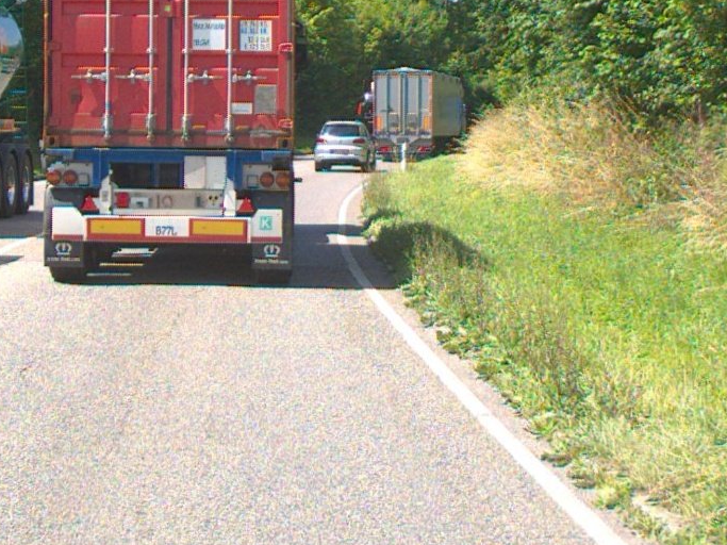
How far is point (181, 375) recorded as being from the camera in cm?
1035

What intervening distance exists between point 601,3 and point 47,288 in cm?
1174

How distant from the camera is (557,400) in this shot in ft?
31.1

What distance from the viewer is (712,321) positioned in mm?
12295

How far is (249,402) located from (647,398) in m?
2.10

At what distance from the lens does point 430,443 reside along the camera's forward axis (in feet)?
27.6

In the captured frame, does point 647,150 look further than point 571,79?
No

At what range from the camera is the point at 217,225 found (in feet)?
51.9

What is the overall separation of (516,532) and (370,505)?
26.3 inches

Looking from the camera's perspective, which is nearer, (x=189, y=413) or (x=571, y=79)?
(x=189, y=413)

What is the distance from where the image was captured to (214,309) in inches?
553

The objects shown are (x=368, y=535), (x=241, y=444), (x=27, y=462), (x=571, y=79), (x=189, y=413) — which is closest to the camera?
(x=368, y=535)

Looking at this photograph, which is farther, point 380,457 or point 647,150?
point 647,150

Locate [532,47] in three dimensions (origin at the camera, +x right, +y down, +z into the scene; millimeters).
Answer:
(3508, -4467, 36077)

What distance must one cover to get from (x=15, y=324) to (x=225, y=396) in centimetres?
379

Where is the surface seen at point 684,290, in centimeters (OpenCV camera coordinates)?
(251, 12, 1391)

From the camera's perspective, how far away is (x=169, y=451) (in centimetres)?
791

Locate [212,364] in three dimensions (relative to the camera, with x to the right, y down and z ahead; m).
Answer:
(-0.95, 0.55, 10.79)

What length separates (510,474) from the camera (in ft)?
25.7

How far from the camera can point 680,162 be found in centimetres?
1983

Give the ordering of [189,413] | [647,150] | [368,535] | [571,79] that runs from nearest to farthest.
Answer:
[368,535]
[189,413]
[647,150]
[571,79]

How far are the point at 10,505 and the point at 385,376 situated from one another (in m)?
4.05

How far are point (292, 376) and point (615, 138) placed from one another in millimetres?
11034
